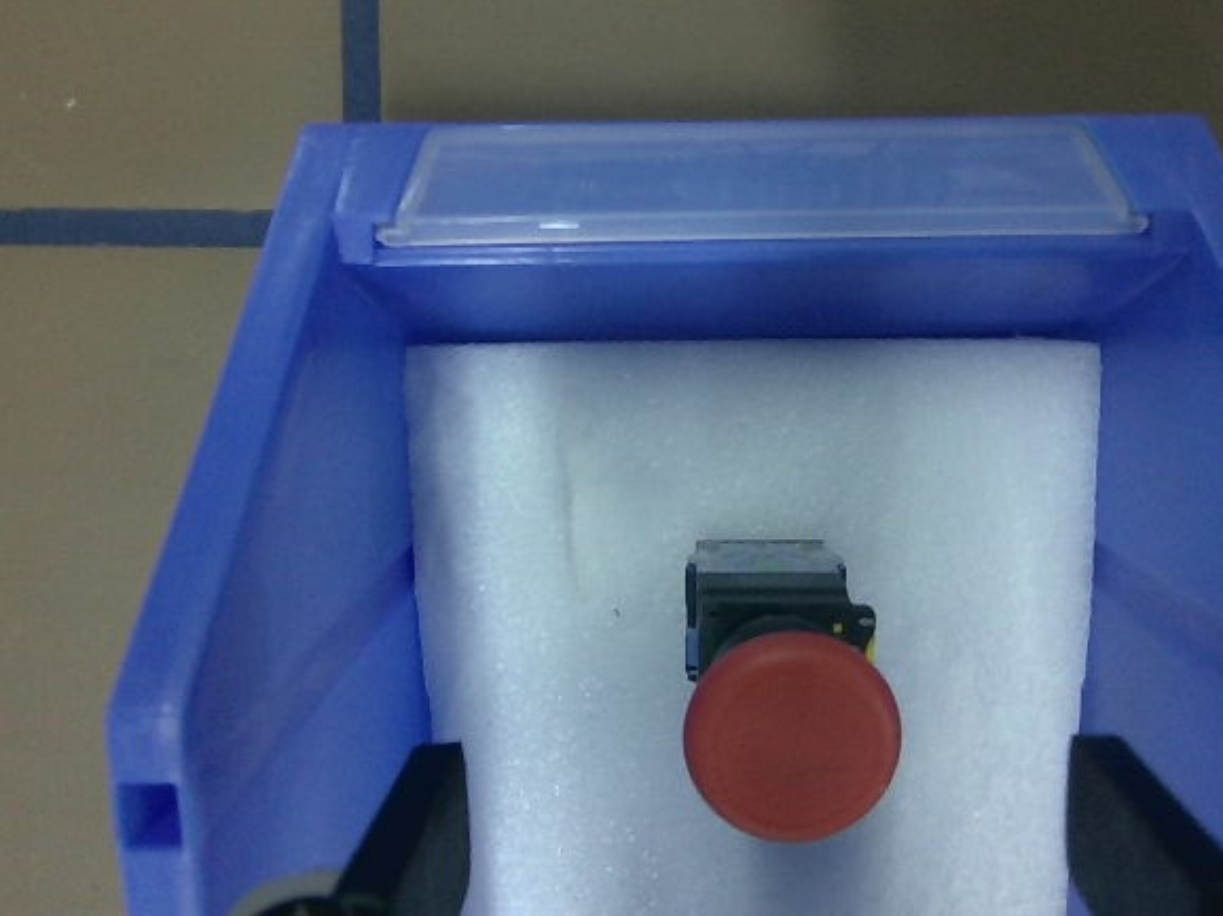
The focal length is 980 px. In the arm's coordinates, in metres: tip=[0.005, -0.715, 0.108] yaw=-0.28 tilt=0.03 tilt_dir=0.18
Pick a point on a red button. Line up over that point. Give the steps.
Red button: pixel (792, 737)
Spot straight below the gripper: (753, 738)
Gap right in the picture ~ 0.007 m
Gap up in the picture ~ 0.001 m
Picture right, in the arm's axes = (cos(yaw), sin(yaw)) = (cos(-0.28), sin(-0.28)) = (0.961, -0.276)
Picture up, in the arm's axes = (-sin(yaw), cos(yaw)) = (0.276, 0.961)
Move = gap right * picture right + gap up * picture up = 0.007 * (0.961, -0.276) + 0.001 * (0.276, 0.961) = (0.007, -0.001) m
Goal = tip + move = (0.005, -0.715) + (0.007, -0.001) = (0.012, -0.716) m
Length of the move = sqrt(0.007**2 + (-0.001)**2) = 0.007 m
Lined up to begin with (within 0.02 m)? 0.007 < 0.02, so yes
